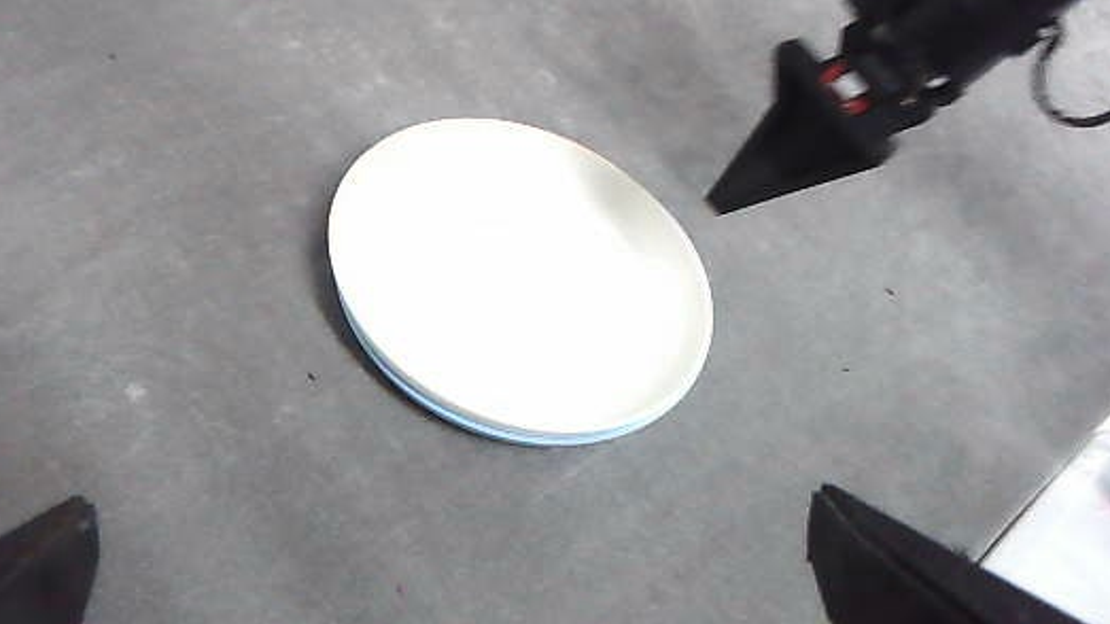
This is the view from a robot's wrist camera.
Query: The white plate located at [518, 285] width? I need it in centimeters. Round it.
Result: roughly 20 cm
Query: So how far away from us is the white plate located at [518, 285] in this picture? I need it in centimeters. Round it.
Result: The camera is 51 cm from the white plate located at [518, 285].
